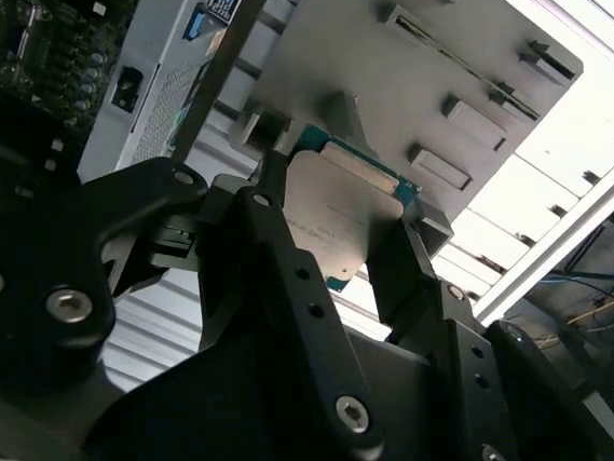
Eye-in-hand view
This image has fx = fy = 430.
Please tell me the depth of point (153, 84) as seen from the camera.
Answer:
19.0 cm
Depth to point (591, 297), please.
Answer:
147.4 cm
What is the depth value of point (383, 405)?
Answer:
7.4 cm
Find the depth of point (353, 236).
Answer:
14.8 cm
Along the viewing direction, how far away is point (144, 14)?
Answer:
17.2 cm
